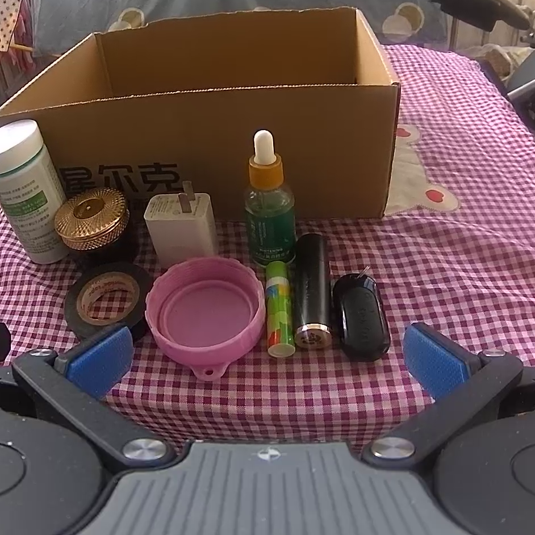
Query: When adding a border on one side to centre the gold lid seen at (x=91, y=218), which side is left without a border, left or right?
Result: Right
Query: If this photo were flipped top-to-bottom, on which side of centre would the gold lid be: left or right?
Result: Left
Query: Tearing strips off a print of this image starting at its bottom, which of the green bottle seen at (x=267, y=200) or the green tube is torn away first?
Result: The green tube
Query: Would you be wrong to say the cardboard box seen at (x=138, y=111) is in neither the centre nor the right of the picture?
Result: No
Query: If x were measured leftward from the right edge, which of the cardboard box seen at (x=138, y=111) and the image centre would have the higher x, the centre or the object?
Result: The object
